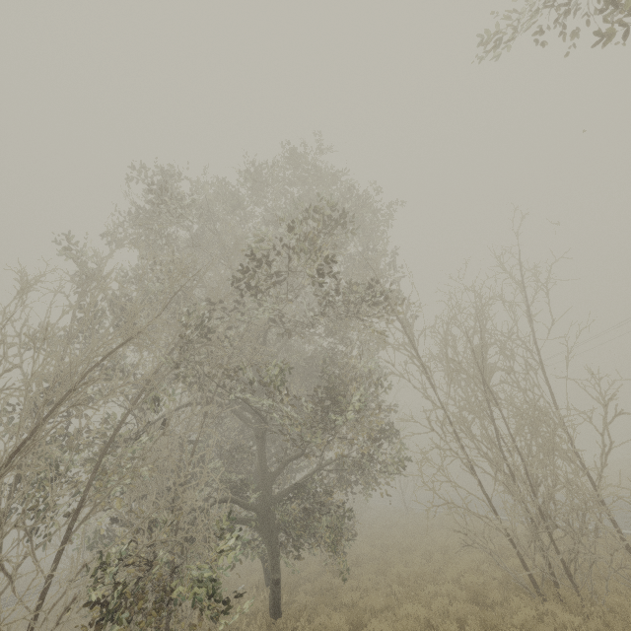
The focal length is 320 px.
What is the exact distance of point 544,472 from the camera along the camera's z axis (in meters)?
8.05

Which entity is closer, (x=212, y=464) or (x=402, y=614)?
(x=402, y=614)

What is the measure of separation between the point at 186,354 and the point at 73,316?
376 centimetres

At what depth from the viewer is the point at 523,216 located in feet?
41.4

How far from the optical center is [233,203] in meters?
12.0

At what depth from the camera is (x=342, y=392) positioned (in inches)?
386

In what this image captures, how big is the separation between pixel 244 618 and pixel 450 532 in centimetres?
1235

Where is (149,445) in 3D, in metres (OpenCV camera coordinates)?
(-5.49, 4.28, 10.42)

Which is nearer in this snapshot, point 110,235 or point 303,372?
point 110,235

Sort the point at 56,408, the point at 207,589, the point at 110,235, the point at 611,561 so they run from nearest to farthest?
the point at 56,408
the point at 207,589
the point at 611,561
the point at 110,235

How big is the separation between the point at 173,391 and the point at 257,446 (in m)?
5.59

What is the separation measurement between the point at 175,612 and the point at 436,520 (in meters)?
19.7

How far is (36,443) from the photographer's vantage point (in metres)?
5.60

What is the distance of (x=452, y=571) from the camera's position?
10797mm

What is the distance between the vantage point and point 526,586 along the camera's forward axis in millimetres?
8344

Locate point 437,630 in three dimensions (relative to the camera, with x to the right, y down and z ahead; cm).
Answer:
(317, 820, 821)

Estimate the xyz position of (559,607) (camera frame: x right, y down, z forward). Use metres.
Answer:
(5.77, 6.91, 7.46)

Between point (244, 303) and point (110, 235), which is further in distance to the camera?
point (110, 235)

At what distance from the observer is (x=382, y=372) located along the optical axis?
17750 mm

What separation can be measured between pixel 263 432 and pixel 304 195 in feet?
33.3

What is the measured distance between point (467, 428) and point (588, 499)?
3061 mm

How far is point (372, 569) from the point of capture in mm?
13039

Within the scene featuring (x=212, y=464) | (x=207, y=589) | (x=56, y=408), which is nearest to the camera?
(x=56, y=408)
